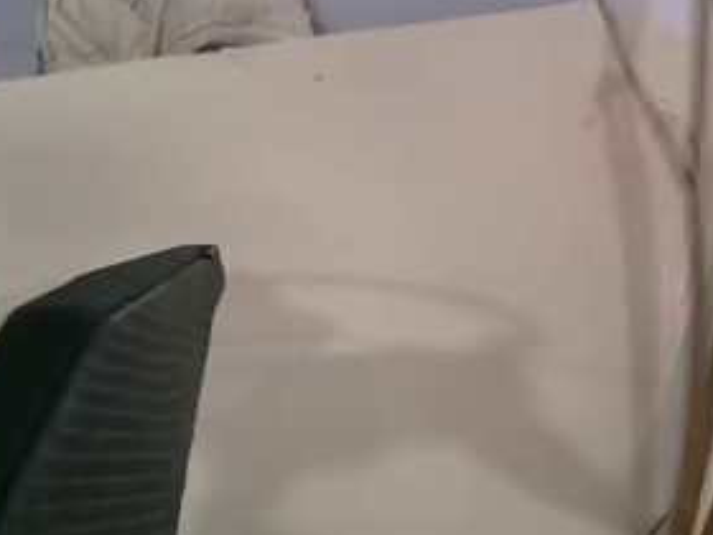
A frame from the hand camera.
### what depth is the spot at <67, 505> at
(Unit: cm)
7.1 centimetres.

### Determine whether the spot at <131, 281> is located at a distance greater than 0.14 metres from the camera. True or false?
False.

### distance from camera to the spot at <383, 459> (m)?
0.341 metres.

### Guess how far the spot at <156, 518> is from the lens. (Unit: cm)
8.8 centimetres.

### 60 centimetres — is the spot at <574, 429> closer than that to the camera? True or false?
True.

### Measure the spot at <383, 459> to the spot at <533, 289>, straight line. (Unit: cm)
13.5 centimetres.

